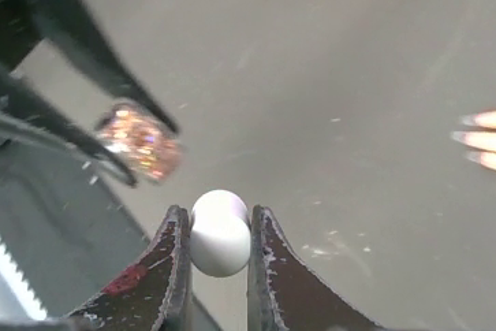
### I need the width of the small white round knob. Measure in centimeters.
1.4 cm.

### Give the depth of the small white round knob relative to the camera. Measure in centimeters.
12.5 cm.

